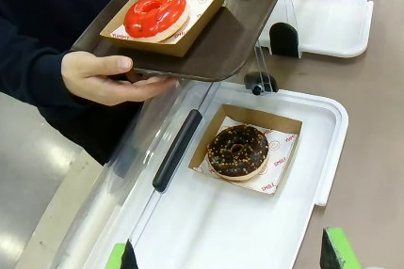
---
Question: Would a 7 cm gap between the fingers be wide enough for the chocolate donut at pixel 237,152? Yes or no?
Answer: no

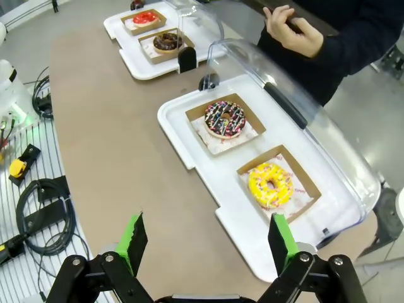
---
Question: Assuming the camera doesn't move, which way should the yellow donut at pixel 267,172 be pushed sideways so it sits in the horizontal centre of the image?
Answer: left

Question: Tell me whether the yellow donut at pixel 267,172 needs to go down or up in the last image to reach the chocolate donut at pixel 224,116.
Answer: up

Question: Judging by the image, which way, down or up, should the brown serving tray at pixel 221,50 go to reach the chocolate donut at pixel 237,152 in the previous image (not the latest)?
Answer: down

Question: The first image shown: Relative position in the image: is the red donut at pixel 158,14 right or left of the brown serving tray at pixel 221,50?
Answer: left

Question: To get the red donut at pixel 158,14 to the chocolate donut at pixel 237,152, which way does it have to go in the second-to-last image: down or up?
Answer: down

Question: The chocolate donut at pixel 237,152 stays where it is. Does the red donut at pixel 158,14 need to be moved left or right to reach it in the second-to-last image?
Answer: right

